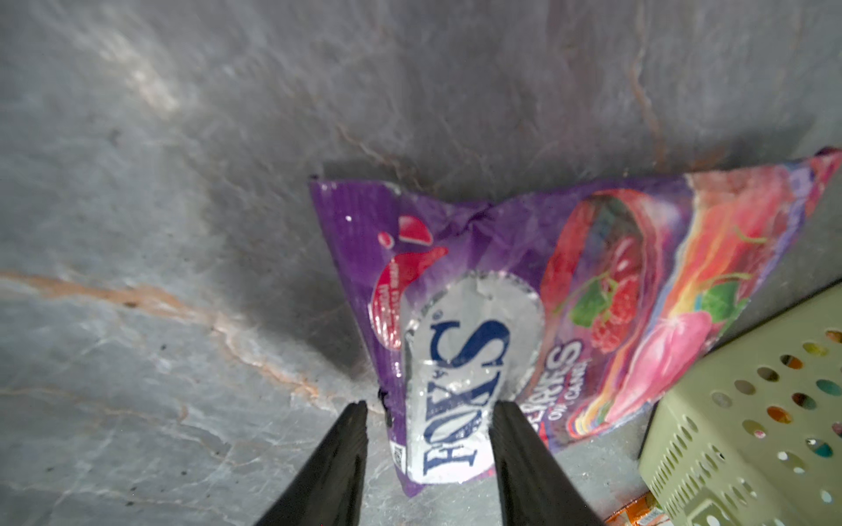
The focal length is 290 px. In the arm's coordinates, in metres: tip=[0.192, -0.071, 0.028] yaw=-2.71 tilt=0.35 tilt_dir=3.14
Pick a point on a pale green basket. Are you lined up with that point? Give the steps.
Pale green basket: at (741, 459)
Spot straight below the gripper: (425, 421)
Error right in the picture ≈ 0.154 m
Error up in the picture ≈ -0.067 m
Picture right, in the arm's axes = (cos(yaw), sin(yaw)) = (cos(-2.71), sin(-2.71)) = (-0.908, -0.418)
Picture up, in the arm's axes = (-sin(yaw), cos(yaw)) = (0.418, -0.908)
Move = error right × picture right + error up × picture up = 0.154 × (-0.908, -0.418) + (-0.067) × (0.418, -0.908) = (-0.168, -0.004) m
Target = tip + move = (0.192, -0.071) + (-0.168, -0.004) = (0.024, -0.075) m
Length of the move = √((-0.168)² + (-0.004)²) = 0.168 m
Lined up (within 0.02 m)? 0.168 ≥ 0.02, so no
